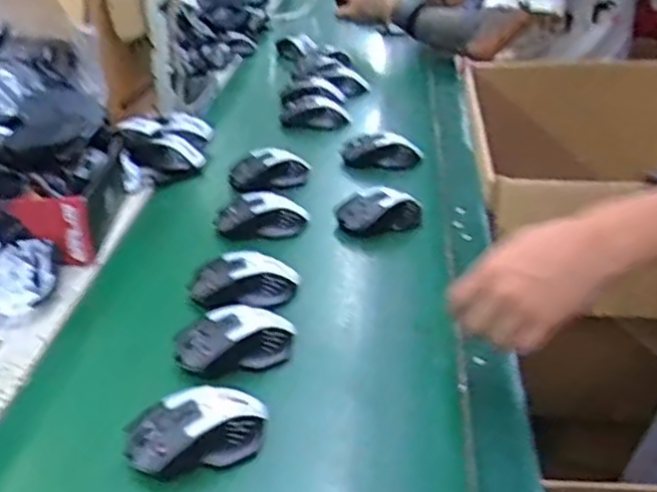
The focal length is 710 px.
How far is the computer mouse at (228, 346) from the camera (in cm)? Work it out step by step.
Edges: (174, 351), (295, 331)
Actual size ≈ 11.7 cm
Size in pixels = √((295 - 174)² + (351 - 331)²) = 123 px
Depth = focal length × actual size / size in pixels = 710 × 11.7 / 123 = 67.5 cm
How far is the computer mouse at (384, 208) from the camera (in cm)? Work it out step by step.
Edges: (336, 218), (421, 204)
Actual size ≈ 10.8 cm
Size in pixels = √((421 - 336)² + (218 - 204)²) = 86 px
Depth = focal length × actual size / size in pixels = 710 × 10.8 / 86 = 89.2 cm
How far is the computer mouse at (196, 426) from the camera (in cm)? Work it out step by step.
Edges: (126, 445), (267, 415)
Actual size ≈ 11.9 cm
Size in pixels = √((267 - 126)² + (445 - 415)²) = 144 px
Depth = focal length × actual size / size in pixels = 710 × 11.9 / 144 = 58.7 cm
